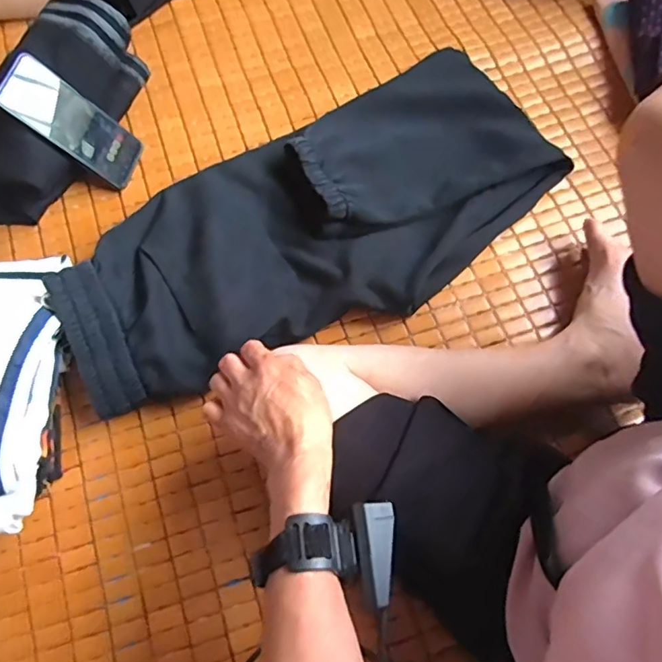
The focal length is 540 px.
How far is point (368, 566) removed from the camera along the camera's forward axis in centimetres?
36.7

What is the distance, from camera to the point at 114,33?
0.660m

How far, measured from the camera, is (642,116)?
0.319 metres

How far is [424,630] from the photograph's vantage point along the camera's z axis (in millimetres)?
514

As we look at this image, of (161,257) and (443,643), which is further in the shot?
(161,257)

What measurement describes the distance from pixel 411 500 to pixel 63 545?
1.154 feet

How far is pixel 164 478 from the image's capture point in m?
0.563

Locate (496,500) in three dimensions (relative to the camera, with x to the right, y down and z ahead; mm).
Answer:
(150, 153, 488)

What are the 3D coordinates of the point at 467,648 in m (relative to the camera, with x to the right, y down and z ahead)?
(0.126, 0.291, 0.495)

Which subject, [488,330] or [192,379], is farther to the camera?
[488,330]

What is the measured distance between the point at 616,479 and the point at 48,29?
727mm

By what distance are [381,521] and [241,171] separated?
18.21 inches

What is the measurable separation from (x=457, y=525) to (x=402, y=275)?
0.279 m

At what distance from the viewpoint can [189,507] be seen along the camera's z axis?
21.79 inches

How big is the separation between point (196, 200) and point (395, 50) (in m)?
0.402

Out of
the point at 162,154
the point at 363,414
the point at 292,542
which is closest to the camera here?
the point at 292,542

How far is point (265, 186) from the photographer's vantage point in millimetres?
667

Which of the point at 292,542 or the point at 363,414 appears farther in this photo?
the point at 363,414

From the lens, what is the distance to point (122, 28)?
2.188 ft

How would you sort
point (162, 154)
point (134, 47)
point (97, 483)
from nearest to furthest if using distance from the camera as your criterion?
point (97, 483) < point (162, 154) < point (134, 47)

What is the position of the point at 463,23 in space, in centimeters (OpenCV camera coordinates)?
(20.3, -47.1, 82.6)

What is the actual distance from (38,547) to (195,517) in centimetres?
15.7

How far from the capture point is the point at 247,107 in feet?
2.496
